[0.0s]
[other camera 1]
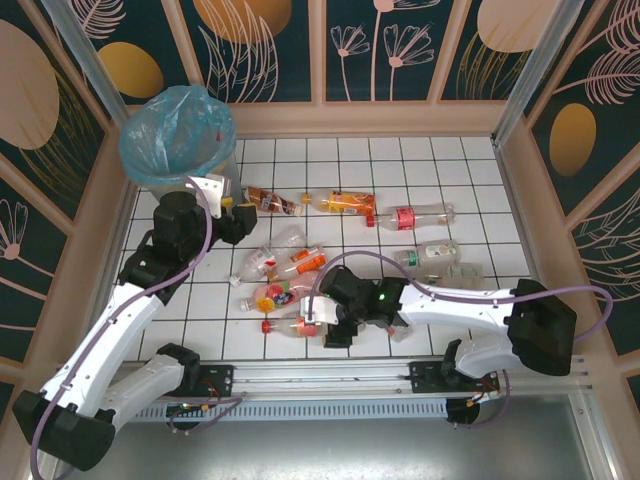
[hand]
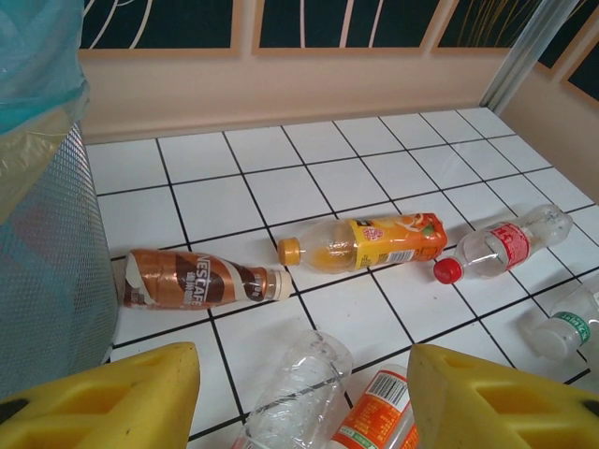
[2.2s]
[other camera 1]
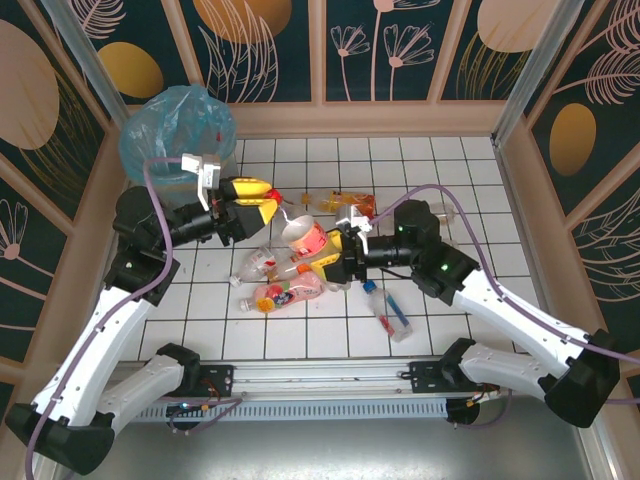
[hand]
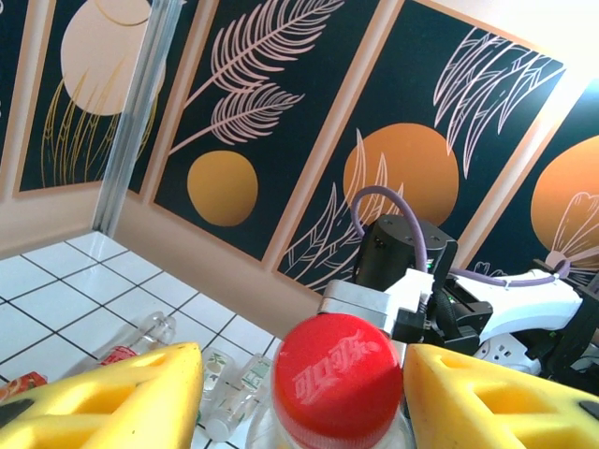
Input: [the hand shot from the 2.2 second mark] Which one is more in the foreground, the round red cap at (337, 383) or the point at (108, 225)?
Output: round red cap at (337, 383)
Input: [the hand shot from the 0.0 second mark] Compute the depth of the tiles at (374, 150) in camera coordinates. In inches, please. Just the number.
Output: 24.7
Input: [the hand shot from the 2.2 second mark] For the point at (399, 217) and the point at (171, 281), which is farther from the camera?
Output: point at (171, 281)
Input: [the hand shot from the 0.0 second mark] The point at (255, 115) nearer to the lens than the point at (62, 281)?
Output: No.
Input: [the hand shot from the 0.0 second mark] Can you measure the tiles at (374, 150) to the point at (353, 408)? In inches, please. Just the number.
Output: 16.9
